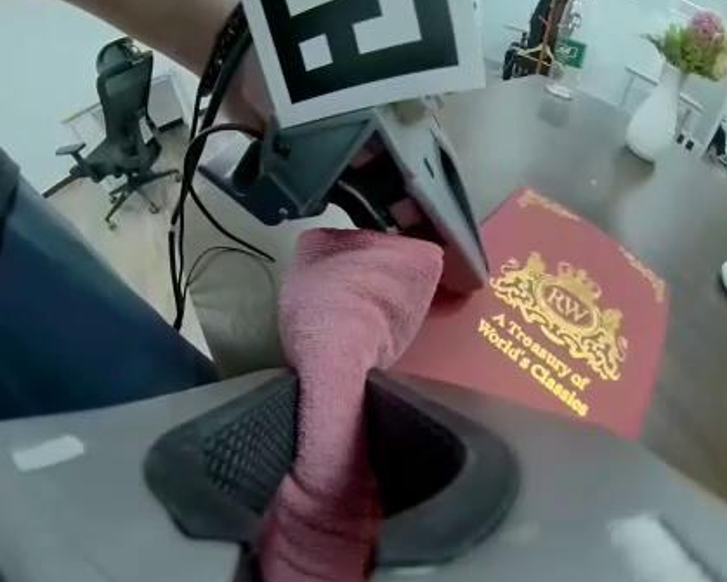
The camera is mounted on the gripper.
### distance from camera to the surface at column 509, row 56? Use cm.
about 197.5cm

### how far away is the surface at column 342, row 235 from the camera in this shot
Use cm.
about 12.0cm

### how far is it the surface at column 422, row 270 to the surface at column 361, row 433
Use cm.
about 7.4cm

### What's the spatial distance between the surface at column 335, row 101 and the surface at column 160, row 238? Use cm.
about 168.8cm

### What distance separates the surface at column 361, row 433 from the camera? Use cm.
about 10.3cm

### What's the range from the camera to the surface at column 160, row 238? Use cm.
about 125.0cm

